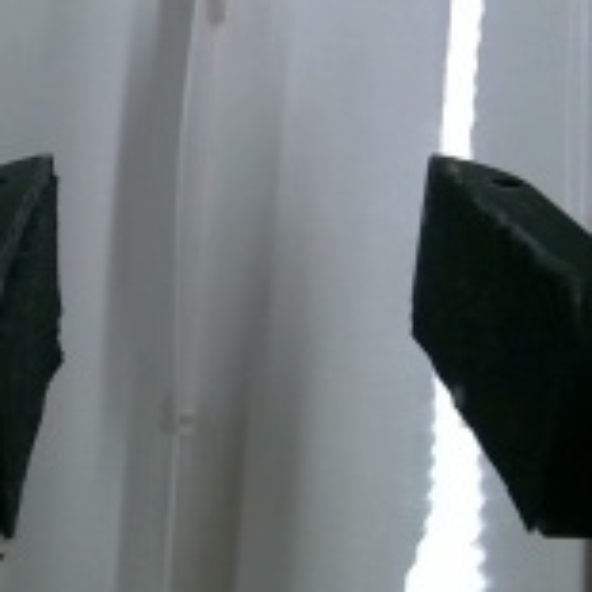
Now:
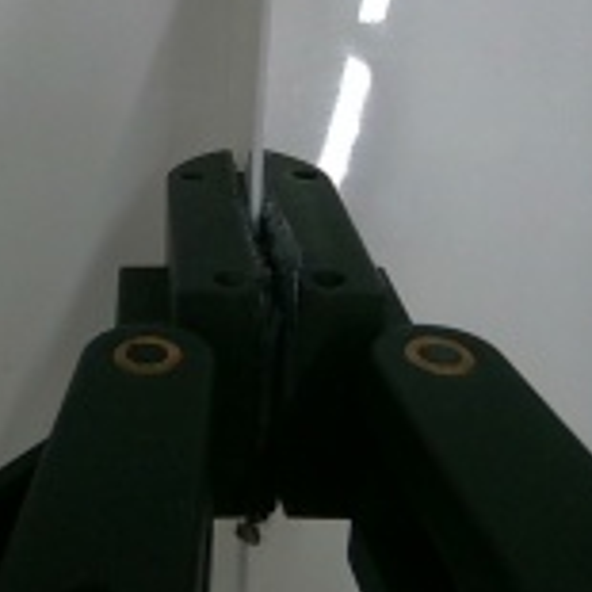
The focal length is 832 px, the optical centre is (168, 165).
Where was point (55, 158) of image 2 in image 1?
out of view
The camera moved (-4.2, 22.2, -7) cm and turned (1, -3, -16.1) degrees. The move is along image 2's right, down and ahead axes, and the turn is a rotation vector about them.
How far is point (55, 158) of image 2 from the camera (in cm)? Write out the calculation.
In image 1: out of view, so can't triangulate
Depth ~ 18.0 cm
